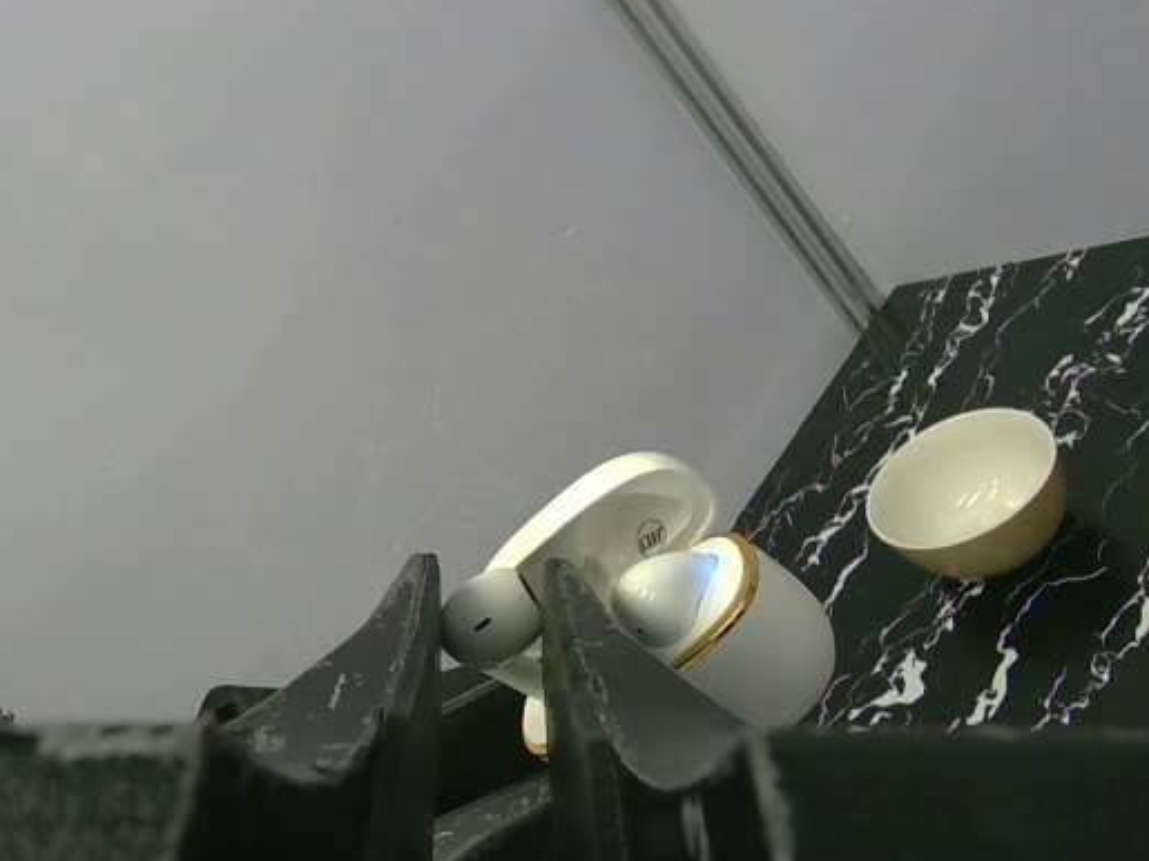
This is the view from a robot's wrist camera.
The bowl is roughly 11.2 centimetres across.
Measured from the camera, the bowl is 55.8 centimetres away.
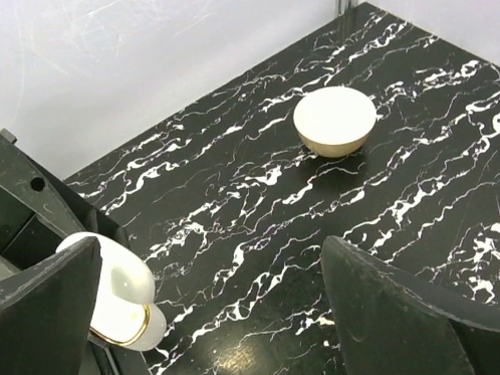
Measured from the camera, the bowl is 59.9 centimetres away.
